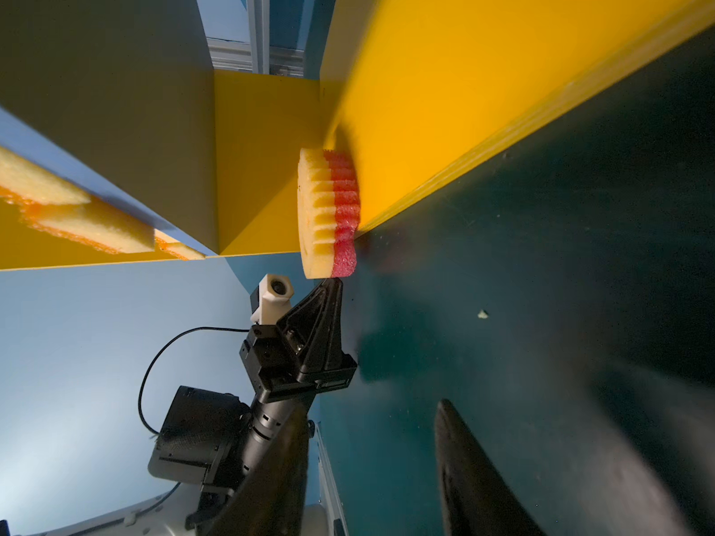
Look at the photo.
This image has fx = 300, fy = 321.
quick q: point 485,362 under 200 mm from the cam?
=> yes
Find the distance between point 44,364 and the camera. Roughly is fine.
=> approx. 55 cm
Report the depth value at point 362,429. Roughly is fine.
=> approx. 32 cm
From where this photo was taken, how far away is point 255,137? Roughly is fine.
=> approx. 33 cm
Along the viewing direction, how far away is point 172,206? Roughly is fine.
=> approx. 17 cm
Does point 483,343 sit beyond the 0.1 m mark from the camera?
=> yes
